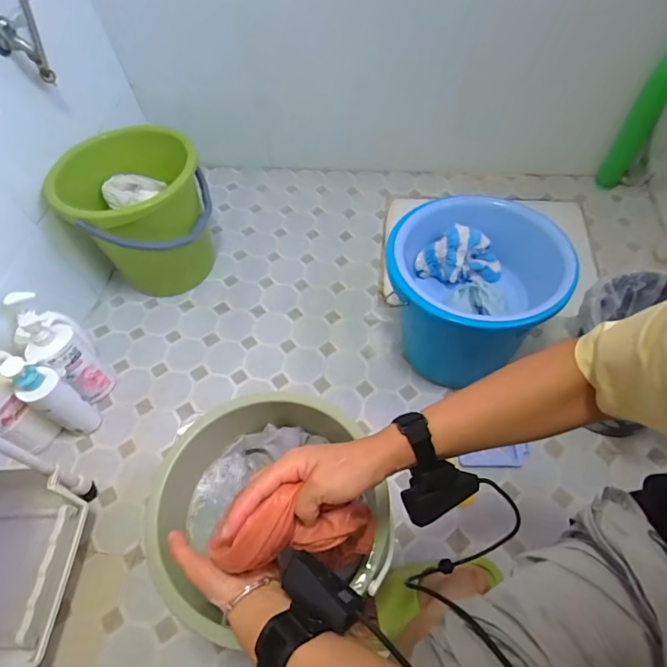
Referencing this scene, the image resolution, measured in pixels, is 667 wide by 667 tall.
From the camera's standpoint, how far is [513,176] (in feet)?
4.389

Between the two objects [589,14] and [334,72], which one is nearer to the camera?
[589,14]

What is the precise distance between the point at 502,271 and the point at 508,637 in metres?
0.696

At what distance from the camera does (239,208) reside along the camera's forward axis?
1.345 meters

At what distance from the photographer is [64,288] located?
3.622 feet

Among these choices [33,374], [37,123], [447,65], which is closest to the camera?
[33,374]

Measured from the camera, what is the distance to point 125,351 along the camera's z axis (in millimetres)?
1077

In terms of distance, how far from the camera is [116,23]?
1145 millimetres

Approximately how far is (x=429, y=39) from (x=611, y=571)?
131.0cm

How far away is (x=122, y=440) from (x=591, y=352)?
89.4 cm

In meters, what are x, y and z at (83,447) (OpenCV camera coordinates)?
(-0.529, 0.240, 0.928)

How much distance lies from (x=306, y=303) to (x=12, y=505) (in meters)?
0.739

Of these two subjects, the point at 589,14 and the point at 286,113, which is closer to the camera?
the point at 589,14

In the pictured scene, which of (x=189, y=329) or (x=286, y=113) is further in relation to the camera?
(x=286, y=113)

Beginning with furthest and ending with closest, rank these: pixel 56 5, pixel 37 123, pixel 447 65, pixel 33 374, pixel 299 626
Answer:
1. pixel 447 65
2. pixel 56 5
3. pixel 37 123
4. pixel 33 374
5. pixel 299 626

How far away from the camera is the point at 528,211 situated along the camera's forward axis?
83.8 cm

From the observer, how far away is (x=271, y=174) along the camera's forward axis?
142.7cm

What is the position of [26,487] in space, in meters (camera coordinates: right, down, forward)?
(-0.581, 0.291, 0.831)

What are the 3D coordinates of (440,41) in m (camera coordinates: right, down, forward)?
(0.298, -0.815, 1.222)

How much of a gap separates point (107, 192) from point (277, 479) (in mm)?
990

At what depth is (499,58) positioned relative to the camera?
1.258m

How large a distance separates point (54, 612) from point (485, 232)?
1.023 metres

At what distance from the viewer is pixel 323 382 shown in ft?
3.290
